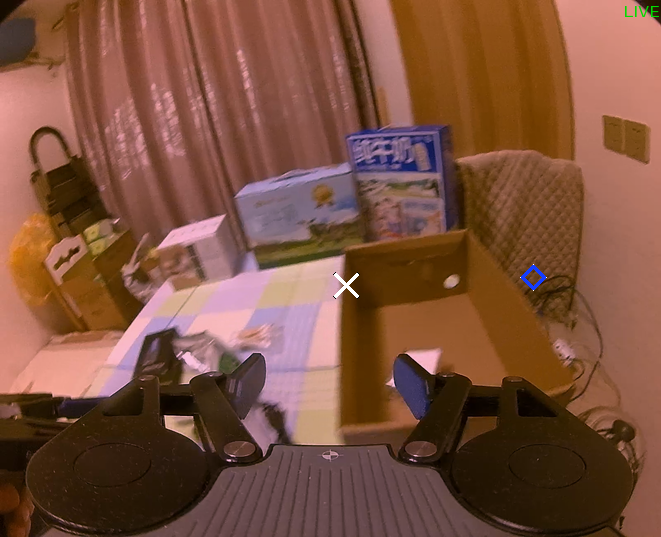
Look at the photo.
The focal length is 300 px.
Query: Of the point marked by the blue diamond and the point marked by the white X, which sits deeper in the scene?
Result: the point marked by the blue diamond
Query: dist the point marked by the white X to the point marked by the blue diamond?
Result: 63.8 cm
